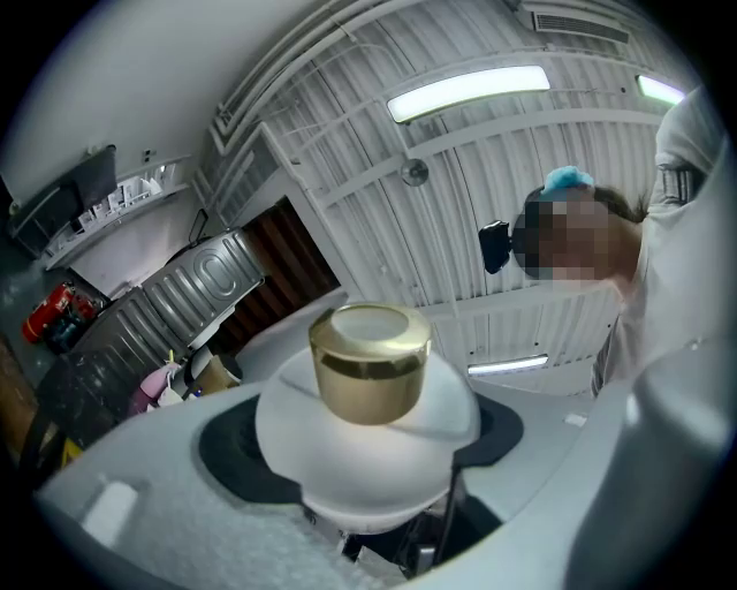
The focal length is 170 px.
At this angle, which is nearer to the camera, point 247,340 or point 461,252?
point 461,252

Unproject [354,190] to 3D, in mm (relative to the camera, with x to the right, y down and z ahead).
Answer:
(-137, -1011, 1567)

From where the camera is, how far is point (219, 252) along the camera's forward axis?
3.333ft

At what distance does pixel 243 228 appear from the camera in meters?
1.738

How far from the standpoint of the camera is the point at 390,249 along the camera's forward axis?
76.41 inches

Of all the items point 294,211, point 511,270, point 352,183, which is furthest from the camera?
point 294,211

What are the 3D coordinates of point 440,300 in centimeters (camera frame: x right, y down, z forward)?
(93.9, 9.0, 215.9)

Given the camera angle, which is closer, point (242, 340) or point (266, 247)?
point (266, 247)

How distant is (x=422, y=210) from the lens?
1573mm

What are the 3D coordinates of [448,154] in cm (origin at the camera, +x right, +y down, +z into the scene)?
(69.7, -120.1, 119.4)

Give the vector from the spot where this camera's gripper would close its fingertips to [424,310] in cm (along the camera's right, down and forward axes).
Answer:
(74.3, 17.8, 214.1)

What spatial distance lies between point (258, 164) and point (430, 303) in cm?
269.7

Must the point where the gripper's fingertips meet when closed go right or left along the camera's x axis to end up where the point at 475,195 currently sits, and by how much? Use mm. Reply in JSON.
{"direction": "right", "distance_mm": 972}

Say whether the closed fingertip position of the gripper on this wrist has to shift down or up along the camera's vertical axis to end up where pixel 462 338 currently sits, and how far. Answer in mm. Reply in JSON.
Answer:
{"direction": "down", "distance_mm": 561}

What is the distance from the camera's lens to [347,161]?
4.846ft

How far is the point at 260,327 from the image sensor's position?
7.795 feet

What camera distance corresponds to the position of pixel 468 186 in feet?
4.260

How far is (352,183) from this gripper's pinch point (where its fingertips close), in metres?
1.727

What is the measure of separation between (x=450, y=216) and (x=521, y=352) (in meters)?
2.486

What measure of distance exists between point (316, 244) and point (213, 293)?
1.359 m

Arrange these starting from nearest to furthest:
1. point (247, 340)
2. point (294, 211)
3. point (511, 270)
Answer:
point (511, 270) → point (294, 211) → point (247, 340)

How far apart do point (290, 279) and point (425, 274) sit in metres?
1.736

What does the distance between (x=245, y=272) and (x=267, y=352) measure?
125.8 cm

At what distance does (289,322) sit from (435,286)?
2038 millimetres

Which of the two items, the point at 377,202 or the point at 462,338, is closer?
the point at 377,202

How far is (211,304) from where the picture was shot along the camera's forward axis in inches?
36.78

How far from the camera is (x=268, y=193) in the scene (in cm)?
163.8
